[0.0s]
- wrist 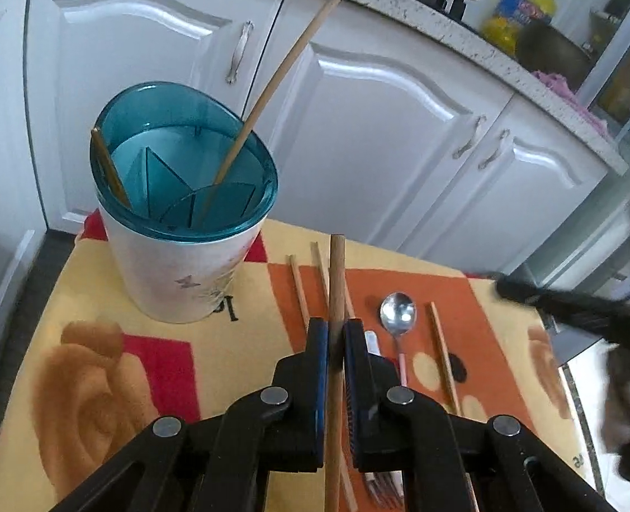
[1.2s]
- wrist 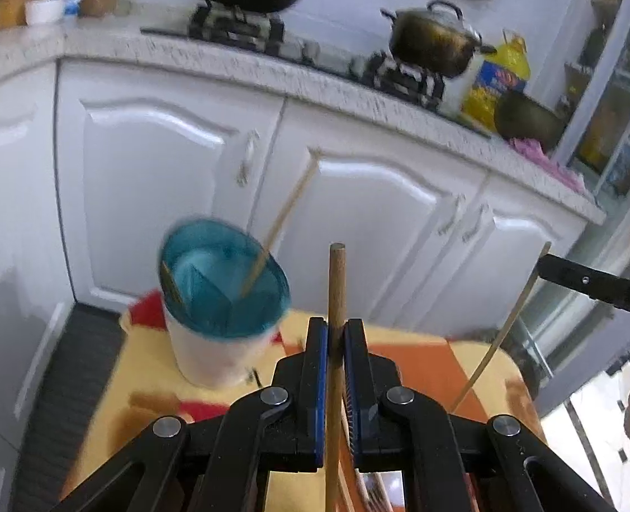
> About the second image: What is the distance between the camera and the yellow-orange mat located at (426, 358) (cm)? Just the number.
47
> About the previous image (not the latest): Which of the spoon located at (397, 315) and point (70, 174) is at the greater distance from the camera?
point (70, 174)
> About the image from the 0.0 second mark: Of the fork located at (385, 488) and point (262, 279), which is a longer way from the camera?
point (262, 279)
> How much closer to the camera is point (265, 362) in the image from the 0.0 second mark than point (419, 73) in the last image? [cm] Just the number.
55
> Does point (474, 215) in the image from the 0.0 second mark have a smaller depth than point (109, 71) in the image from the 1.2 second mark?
No.
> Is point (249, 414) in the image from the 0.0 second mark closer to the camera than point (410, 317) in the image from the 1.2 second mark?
Yes.
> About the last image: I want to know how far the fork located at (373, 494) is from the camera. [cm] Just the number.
28
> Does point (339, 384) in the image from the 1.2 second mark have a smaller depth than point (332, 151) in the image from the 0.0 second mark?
Yes.
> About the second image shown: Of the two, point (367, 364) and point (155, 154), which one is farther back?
point (155, 154)
